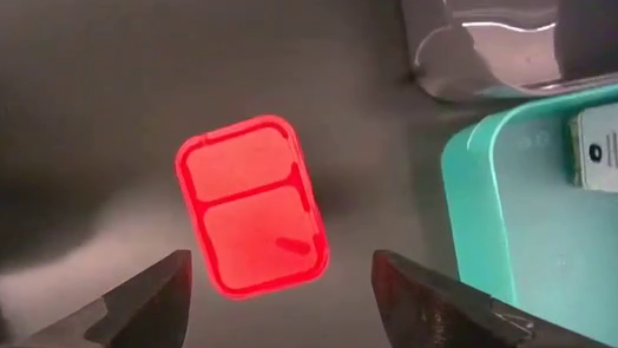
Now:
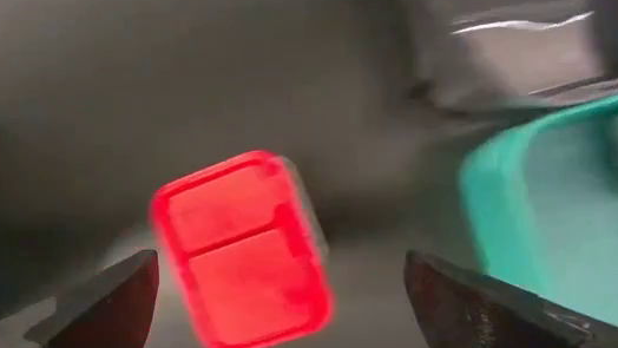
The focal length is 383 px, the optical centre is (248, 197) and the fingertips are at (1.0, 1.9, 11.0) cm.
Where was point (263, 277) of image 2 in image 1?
[271, 229]
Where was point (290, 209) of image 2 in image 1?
[299, 170]
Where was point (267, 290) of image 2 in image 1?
[272, 241]
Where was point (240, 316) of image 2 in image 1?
[246, 263]
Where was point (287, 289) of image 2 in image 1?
[292, 241]
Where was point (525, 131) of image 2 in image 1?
[504, 115]
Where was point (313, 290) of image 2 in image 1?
[316, 243]
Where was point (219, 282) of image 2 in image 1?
[230, 231]
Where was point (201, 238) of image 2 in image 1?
[216, 191]
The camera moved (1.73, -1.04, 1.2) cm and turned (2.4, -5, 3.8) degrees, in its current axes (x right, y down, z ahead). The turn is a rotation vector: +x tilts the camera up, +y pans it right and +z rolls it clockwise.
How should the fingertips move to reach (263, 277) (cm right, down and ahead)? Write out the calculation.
Match in image 1: (271, 229)
Lens distortion: small
With the camera's turn undone = (271, 229) rotated by (-2.4, 5, -3.8) degrees = (308, 243)
Parallax in x = 308 - 263 = 45 px
Pixels from centre = 308 - 248 = 60 px
Depth = (focal length * move right - pixels from centre * move ahead) / parallax = (383 * 1.73 - 60 * 1.2) / 45 = (662.59 - 72) / 45 = 590.59 / 45 = 13.1 cm
Right of the camera = (x - centre x) * depth / focal length = (263 - 248) * 13.1 / 383 = 0.5 cm
Down from the camera = (y - centre y) * depth / focal length = (277 - 197) * 13.1 / 383 = 2.7 cm
Offset = (right, down, depth) - fingertips = (0.5, 2.7, 13.1) - (1.0, 1.9, 11.0) = (-0.5, 0.8, 2.1) cm
Between the fingers? no
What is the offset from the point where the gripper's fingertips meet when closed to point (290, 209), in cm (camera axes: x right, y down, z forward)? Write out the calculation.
Match in image 1: (299, 170)
Lens distortion: small
With the camera's turn undone = (299, 170) rotated by (-2.4, 5, -3.8) degrees = (332, 181)
Parallax in x = 332 - 290 = 42 px
Pixels from centre = 332 - 248 = 84 px
Depth = (focal length * move right - pixels from centre * move ahead) / parallax = (383 * 1.73 - 84 * 1.2) / 42 = (662.59 - 100.8) / 42 = 561.79 / 42 = 13.4 cm
Right of the camera = (x - centre x) * depth / focal length = (290 - 248) * 13.4 / 383 = 1.5 cm
Down from the camera = (y - centre y) * depth / focal length = (209 - 197) * 13.4 / 383 = 0.4 cm
Offset = (right, down, depth) - fingertips = (1.5, 0.4, 13.4) - (1.0, 1.9, 11.0) = (0.5, -1.5, 2.4) cm
Between the fingers? no
